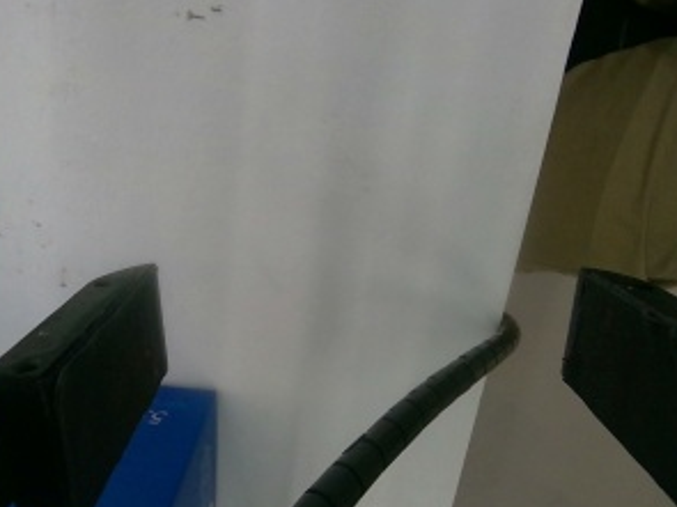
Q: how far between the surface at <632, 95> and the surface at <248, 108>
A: 26.9 centimetres
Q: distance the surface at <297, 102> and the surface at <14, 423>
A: 18.7 centimetres
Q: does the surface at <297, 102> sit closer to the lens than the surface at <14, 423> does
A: Nope
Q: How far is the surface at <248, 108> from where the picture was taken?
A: 22.4 centimetres
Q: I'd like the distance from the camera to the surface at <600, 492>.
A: 104.3 centimetres
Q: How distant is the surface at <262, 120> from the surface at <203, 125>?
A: 2.7 centimetres
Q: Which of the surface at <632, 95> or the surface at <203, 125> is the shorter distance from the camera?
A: The surface at <203, 125>
